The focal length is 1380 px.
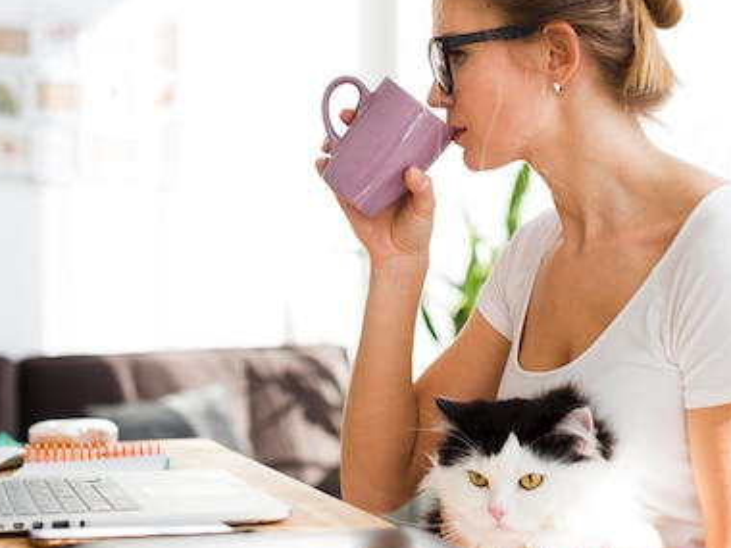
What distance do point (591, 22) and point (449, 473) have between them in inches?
21.4

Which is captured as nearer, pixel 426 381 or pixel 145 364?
pixel 426 381

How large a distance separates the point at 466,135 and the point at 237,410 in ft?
7.13

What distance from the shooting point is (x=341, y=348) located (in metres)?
3.89

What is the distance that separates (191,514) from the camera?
3.72 ft

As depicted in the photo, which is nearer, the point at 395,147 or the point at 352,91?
the point at 395,147

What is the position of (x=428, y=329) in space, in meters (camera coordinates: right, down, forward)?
(0.17, 0.15, 3.83)

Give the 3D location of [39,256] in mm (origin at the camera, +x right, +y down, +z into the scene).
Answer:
(-921, -49, 3927)

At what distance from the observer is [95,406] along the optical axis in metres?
3.58

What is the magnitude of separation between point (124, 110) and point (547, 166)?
103 inches

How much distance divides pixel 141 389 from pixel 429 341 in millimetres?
942

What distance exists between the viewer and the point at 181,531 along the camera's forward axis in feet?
3.57

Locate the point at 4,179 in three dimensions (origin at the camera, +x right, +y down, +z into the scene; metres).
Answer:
(-1.02, -0.27, 3.91)

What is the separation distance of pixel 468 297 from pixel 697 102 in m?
0.91

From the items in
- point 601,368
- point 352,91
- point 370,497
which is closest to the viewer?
point 601,368

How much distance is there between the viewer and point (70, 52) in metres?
3.98

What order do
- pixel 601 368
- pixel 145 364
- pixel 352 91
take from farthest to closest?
pixel 352 91 > pixel 145 364 > pixel 601 368

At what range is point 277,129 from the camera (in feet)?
13.6

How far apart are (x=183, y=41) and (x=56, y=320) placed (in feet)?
2.93

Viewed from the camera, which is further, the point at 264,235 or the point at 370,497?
the point at 264,235

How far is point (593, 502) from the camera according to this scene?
128 cm

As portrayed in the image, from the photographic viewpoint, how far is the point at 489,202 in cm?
407

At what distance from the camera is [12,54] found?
3.94 meters
